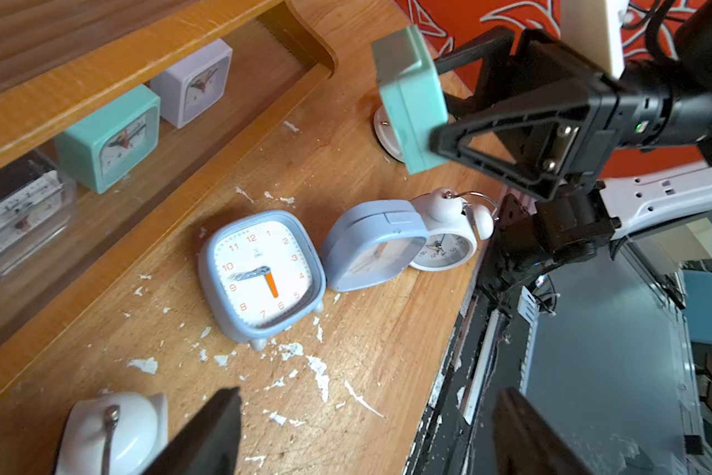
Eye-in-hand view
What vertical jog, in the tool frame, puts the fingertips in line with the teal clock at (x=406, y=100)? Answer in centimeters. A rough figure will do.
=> Go 4 cm up.
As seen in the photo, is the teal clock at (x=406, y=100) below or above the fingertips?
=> The teal clock at (x=406, y=100) appears above the fingertips in the photo.
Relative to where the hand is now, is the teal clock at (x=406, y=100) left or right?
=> Right for the teal clock at (x=406, y=100).
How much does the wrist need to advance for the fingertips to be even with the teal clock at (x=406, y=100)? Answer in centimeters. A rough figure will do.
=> 14 cm in the pointing direction.
